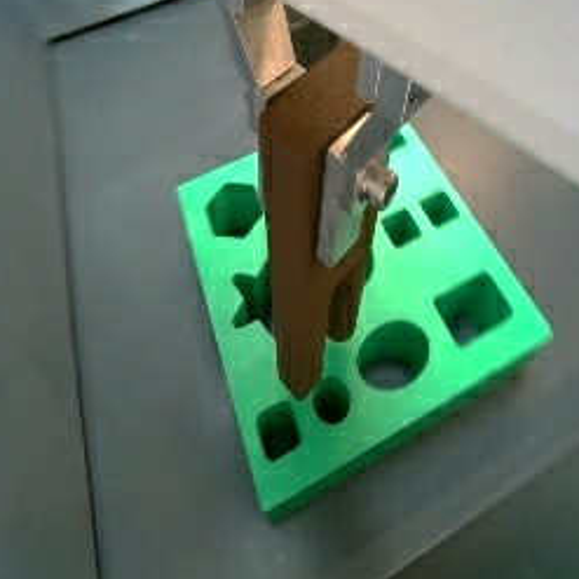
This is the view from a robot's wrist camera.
What's the depth of the spot at pixel (24,552) in this frame? Report lengths in cm. -> 23.1 cm
What's the depth of the spot at pixel (280,298) in this frame? Report lengths in cm. -> 17.3 cm
What's the depth of the spot at pixel (413,141) in this frame? Report lengths in cm. -> 35.3 cm
